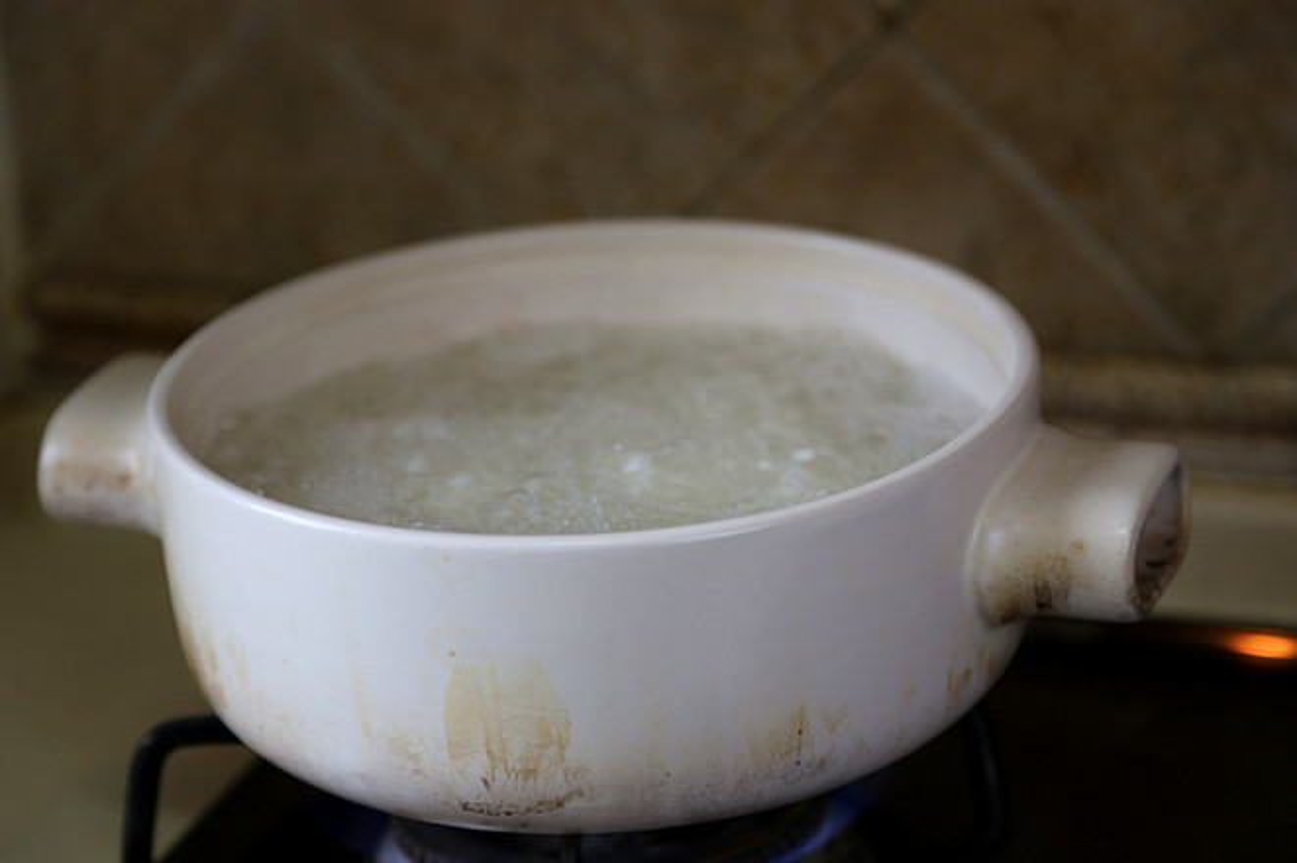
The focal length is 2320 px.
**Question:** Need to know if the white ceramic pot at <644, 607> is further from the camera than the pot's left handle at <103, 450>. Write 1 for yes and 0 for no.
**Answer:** 0

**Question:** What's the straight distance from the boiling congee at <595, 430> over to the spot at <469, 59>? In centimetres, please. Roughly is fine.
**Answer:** approx 25 cm

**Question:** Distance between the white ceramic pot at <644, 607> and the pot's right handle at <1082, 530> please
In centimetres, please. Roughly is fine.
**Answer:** Approximately 11 cm.

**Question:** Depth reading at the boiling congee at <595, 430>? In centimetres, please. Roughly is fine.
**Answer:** Roughly 63 cm.

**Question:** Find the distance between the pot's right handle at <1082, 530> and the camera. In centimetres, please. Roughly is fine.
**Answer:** 55 cm.

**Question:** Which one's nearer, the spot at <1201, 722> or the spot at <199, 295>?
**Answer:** The nearer one is the spot at <1201, 722>.

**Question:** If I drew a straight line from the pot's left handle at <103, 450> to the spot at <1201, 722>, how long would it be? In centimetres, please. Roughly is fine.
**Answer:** Around 34 cm.

